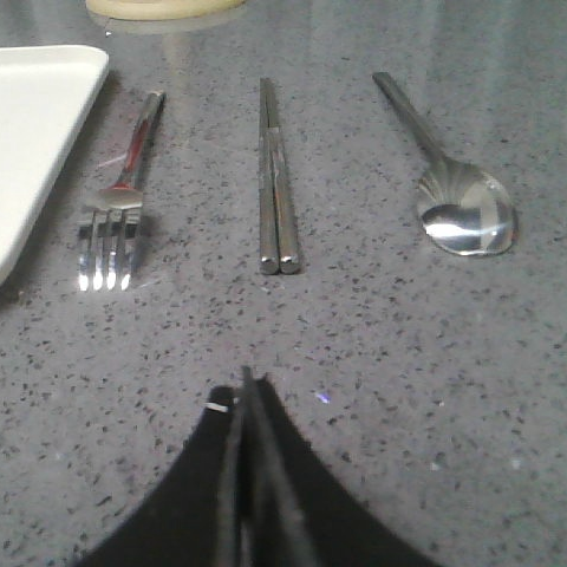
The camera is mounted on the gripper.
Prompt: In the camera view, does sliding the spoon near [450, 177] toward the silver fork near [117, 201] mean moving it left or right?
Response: Left

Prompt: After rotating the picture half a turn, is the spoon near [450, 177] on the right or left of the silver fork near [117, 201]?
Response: Left

